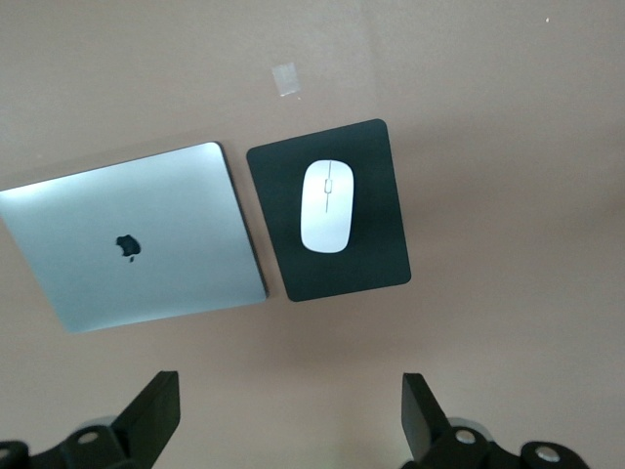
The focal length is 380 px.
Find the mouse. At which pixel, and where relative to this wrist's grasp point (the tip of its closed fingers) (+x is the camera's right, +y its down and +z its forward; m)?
(328,205), offset (0.025, -0.100, 0.272)

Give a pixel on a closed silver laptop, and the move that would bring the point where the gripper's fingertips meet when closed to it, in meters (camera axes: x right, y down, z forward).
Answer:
[137,234], offset (-0.214, -0.067, 0.309)

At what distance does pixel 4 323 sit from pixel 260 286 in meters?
0.40

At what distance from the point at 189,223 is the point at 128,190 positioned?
82mm

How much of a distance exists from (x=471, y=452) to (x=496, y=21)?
1.335 ft

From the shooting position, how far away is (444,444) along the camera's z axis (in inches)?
3.99

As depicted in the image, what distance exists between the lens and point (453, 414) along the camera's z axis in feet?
1.84

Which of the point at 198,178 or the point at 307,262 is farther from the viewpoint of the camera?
the point at 307,262

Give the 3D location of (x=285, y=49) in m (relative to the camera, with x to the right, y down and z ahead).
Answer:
(-0.031, -0.197, 0.391)

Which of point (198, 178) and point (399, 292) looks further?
point (399, 292)

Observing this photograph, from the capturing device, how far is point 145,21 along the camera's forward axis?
1.278ft

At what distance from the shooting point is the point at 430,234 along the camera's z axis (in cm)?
45.7

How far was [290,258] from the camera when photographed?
482 millimetres

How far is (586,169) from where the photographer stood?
416mm

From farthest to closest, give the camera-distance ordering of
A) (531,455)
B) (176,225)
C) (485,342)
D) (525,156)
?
1. (485,342)
2. (176,225)
3. (525,156)
4. (531,455)

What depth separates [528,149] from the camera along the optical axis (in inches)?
16.23

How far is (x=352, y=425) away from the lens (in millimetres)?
582

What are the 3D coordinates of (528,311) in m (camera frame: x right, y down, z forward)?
(0.276, 0.094, 0.487)

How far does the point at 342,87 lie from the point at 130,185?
272 mm
